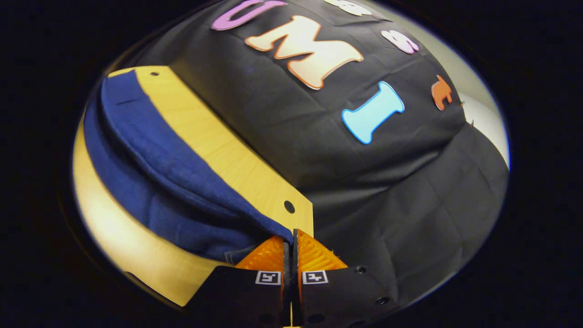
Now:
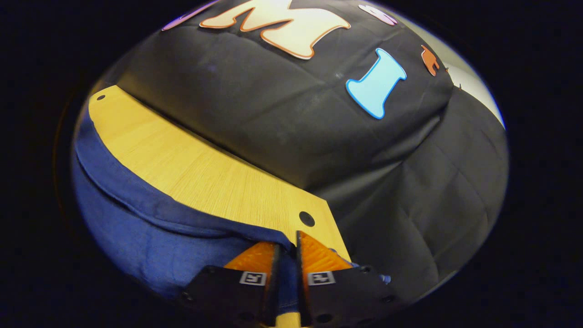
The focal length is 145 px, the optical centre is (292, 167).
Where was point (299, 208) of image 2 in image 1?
[286, 199]
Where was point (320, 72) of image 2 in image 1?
[324, 100]
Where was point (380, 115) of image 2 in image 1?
[367, 141]
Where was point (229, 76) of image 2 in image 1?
[261, 94]
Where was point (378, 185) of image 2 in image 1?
[361, 202]
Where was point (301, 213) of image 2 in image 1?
[286, 201]
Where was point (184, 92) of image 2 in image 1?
[227, 95]
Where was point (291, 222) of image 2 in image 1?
[276, 206]
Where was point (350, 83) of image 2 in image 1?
[345, 112]
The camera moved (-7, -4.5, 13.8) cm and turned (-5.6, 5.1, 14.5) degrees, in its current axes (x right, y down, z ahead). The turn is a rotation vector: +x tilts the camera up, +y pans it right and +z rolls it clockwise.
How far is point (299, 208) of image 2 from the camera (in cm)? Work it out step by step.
Match in image 1: (286, 199)
Lens distortion: too large to triangulate
Estimated depth ≈ 40.8 cm
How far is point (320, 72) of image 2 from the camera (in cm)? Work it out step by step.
Match in image 1: (324, 100)
Lens distortion: too large to triangulate
Estimated depth ≈ 28.2 cm
